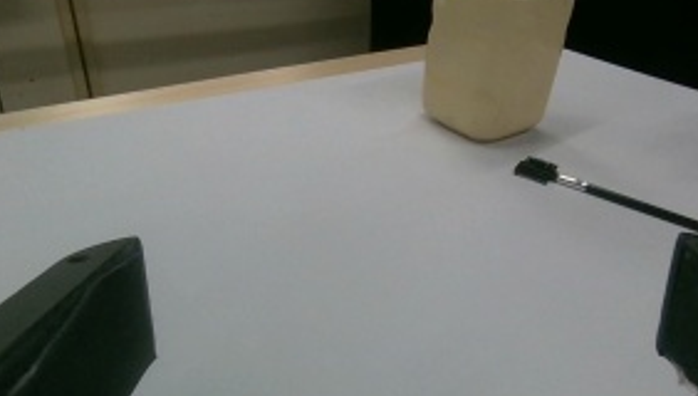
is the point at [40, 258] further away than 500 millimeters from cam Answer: No.
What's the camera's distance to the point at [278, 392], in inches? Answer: 8.3 inches.
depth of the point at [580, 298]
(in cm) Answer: 26.9 centimeters.
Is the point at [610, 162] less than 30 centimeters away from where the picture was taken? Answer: No.
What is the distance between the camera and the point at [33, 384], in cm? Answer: 6.0 centimeters.
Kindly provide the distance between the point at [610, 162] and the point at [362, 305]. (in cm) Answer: 25.7 centimeters.
